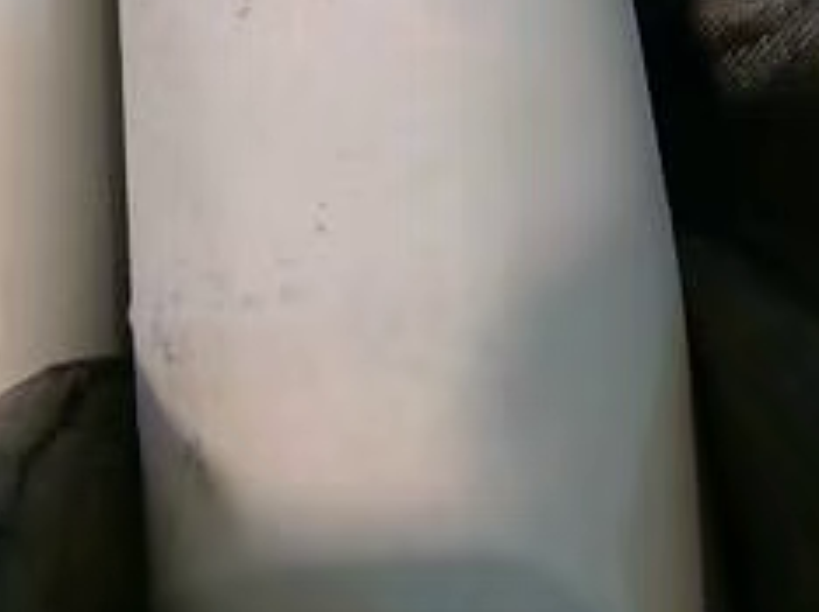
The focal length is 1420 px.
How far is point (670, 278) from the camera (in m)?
0.088
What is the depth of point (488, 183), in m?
0.086
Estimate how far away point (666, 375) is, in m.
0.085
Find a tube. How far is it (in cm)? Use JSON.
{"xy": [407, 333], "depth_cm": 8.4}
